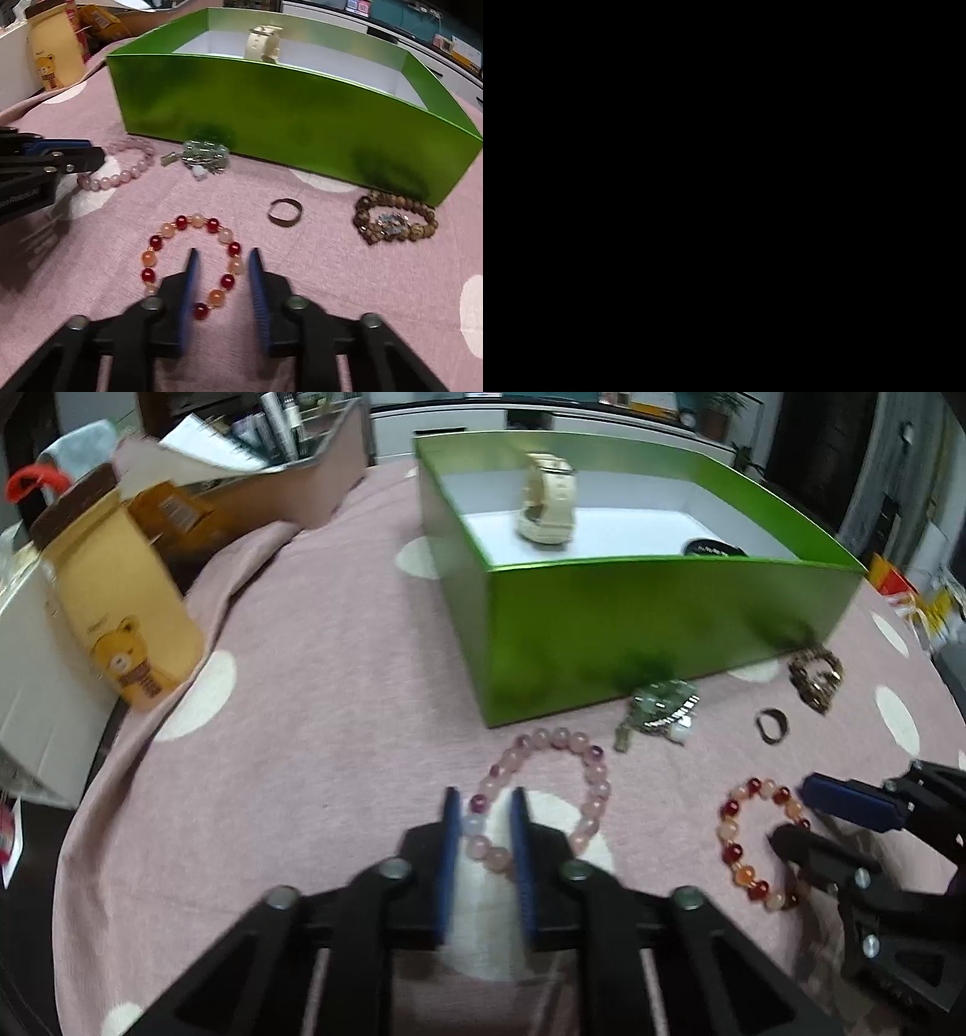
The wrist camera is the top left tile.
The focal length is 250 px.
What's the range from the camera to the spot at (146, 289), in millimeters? I'd estimate 116 millimeters.
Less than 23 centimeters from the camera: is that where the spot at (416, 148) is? yes
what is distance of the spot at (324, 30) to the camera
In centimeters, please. The depth is 24.9 centimeters.
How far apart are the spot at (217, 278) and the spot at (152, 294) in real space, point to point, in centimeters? About 3.5 centimeters.
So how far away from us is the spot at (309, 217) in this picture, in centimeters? Estimated at 15.2 centimeters.
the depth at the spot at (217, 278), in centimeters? 12.4 centimeters, roughly.
